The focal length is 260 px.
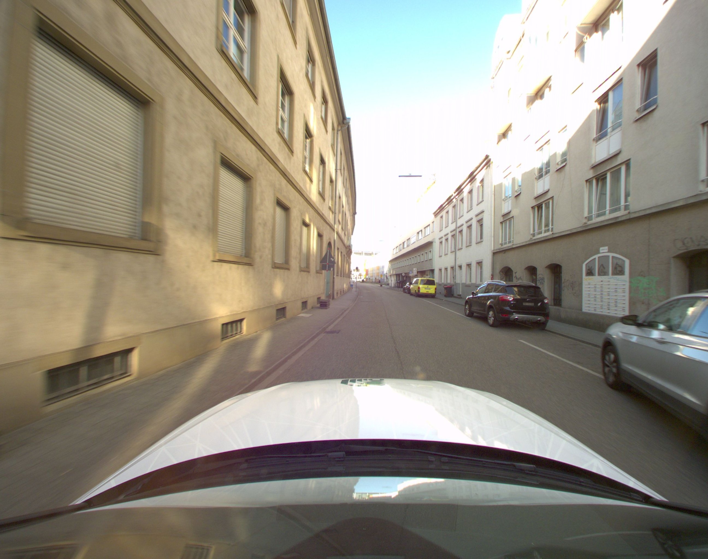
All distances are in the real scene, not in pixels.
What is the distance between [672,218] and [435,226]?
26.9 metres

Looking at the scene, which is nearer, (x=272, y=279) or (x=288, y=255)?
(x=272, y=279)

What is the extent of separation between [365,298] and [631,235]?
16.2 m

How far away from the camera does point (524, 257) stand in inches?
532

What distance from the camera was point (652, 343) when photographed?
2.95 metres

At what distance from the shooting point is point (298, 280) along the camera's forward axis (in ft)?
35.9

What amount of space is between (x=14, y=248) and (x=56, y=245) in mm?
322

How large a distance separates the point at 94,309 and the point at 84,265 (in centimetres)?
52

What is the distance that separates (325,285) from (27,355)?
1379 cm

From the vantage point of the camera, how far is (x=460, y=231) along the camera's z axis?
957 inches

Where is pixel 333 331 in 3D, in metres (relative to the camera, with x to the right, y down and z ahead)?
(-0.79, 1.64, 8.21)

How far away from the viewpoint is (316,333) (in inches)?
300

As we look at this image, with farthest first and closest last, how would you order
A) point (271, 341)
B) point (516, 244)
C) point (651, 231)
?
point (516, 244) → point (651, 231) → point (271, 341)

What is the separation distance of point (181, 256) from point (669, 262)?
36.4ft

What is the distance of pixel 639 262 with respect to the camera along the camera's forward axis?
7.44 meters

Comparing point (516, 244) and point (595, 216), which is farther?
point (516, 244)

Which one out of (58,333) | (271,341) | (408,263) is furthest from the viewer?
(408,263)

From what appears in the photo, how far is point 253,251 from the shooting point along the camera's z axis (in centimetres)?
697

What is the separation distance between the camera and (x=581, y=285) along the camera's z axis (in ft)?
31.5

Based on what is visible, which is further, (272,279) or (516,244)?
(516,244)

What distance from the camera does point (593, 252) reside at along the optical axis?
9048 millimetres

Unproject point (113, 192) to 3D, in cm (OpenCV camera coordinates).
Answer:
(-330, -114, 356)

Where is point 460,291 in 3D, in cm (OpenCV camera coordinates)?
(927, 126, 2424)
